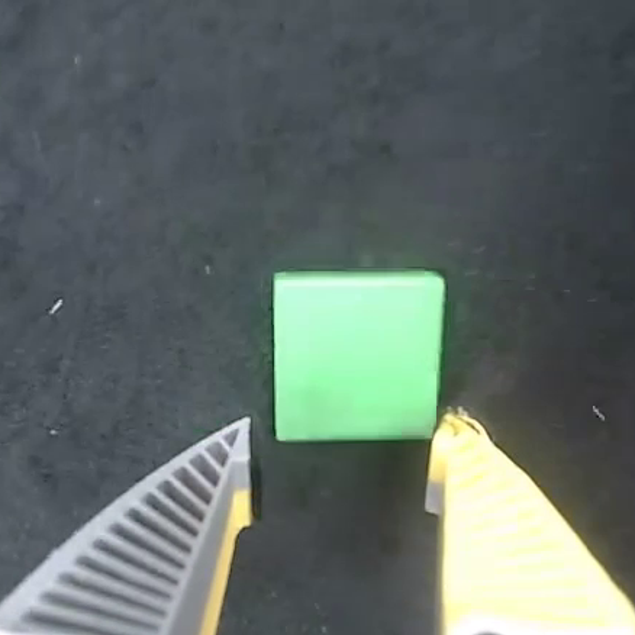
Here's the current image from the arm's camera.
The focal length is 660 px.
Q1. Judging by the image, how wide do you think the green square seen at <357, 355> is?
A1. Just about 3.5 centimetres.

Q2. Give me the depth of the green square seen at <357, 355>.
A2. About 13.3 centimetres from the camera.

